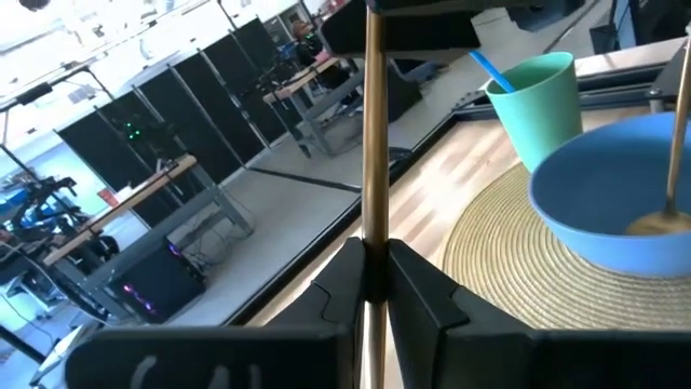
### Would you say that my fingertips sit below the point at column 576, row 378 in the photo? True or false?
False.

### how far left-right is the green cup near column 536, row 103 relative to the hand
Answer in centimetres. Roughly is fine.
Probably 18 centimetres to the right.

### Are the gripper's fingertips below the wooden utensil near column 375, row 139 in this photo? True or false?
True.

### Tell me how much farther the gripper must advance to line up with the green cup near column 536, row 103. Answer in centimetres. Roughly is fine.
26 centimetres along the approach axis.

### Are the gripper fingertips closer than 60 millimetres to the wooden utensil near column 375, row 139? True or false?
true

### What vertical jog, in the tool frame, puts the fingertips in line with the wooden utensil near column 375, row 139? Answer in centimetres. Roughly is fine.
You'd move 4 centimetres up.

